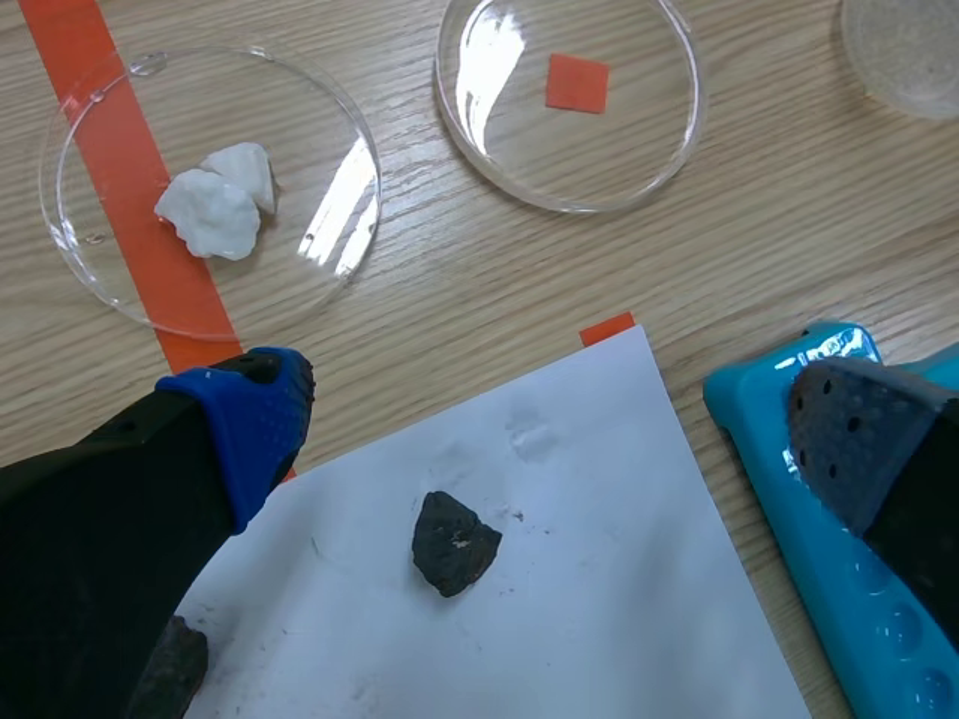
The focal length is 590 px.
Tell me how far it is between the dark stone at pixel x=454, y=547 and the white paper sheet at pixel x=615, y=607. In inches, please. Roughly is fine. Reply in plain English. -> The segment joining the dark stone at pixel x=454, y=547 and the white paper sheet at pixel x=615, y=607 has a length of 2 inches.
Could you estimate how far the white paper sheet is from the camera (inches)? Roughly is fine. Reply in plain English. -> By my estimate, the white paper sheet is 7 inches from the camera.
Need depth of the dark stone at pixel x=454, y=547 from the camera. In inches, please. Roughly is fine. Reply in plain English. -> The z-distance from the camera to the dark stone at pixel x=454, y=547 is 6 inches.
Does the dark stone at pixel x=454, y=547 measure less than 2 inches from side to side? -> Yes
